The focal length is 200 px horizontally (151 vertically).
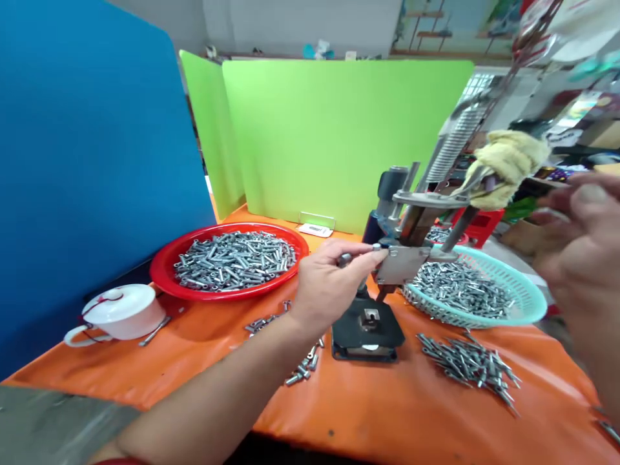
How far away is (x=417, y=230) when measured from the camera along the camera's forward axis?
0.720 feet

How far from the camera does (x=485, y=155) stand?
185mm

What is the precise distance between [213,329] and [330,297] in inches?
13.67

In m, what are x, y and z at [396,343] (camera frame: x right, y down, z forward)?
(0.159, 0.271, 0.364)

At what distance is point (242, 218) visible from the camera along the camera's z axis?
2.790 feet

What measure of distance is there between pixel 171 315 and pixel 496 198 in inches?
23.70

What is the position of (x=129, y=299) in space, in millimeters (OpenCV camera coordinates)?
(-304, 151, 354)

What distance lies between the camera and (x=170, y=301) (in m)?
0.467

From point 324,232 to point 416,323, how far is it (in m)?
0.455

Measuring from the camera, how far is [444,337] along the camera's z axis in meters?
0.394

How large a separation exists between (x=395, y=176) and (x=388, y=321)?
360mm

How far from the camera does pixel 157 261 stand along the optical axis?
1.456 ft

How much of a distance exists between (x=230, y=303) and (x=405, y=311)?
1.298 feet

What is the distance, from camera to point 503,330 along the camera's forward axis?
1.337 ft

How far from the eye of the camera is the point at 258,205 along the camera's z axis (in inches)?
32.93

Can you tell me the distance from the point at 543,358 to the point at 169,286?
2.435 ft

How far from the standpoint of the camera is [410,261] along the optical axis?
0.248m

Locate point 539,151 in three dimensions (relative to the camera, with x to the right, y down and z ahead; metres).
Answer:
(0.206, -0.096, 0.170)
